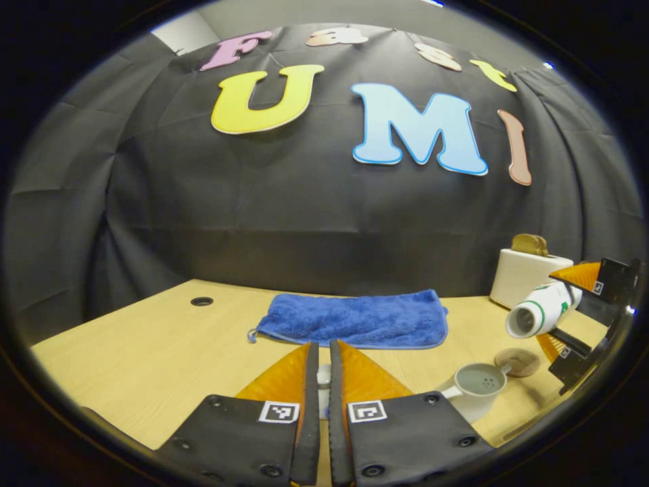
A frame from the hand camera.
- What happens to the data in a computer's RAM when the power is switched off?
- The data in ordinary RAM is lost when the power goes off.
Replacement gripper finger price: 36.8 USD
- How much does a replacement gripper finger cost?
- A replacement gripper finger costs 36.8 USD.
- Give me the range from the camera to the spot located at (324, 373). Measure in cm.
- It's 9.8 cm away.
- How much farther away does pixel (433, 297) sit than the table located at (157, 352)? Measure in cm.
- Around 20.6 cm, I think.
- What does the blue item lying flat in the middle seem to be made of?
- soft, towel-like fabric
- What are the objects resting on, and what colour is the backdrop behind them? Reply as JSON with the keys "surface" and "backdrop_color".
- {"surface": "light wooden table", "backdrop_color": "black"}
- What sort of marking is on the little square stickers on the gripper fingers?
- black-and-white code pattern
